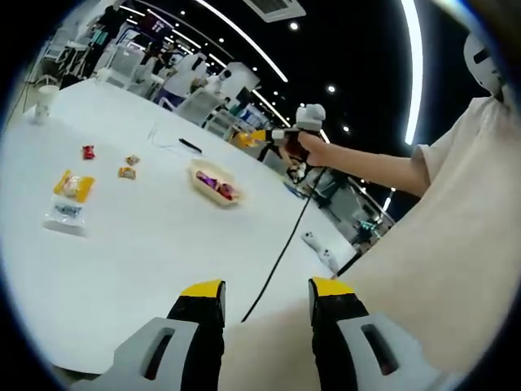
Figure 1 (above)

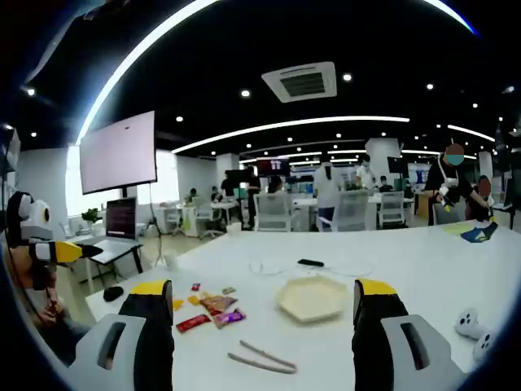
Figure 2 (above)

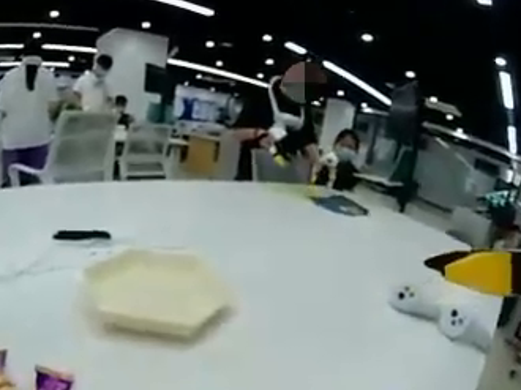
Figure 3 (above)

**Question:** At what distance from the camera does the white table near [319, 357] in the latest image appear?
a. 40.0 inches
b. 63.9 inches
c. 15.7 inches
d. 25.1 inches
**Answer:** c

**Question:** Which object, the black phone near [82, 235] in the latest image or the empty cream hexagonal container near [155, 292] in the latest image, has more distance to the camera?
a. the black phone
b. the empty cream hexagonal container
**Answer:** a

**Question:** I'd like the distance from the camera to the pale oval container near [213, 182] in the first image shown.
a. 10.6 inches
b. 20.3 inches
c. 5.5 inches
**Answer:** b

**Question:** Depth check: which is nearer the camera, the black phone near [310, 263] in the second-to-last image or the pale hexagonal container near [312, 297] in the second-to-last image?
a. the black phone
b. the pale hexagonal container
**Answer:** b

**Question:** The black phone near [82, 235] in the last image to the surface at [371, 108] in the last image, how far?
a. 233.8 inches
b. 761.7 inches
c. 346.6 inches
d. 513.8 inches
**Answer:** a

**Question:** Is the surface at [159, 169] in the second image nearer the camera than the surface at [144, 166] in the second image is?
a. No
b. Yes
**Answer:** a

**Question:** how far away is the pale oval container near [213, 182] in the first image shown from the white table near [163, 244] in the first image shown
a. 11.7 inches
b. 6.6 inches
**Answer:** a

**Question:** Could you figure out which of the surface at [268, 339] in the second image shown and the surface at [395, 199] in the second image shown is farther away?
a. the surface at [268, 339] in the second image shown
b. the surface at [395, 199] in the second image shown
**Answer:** b

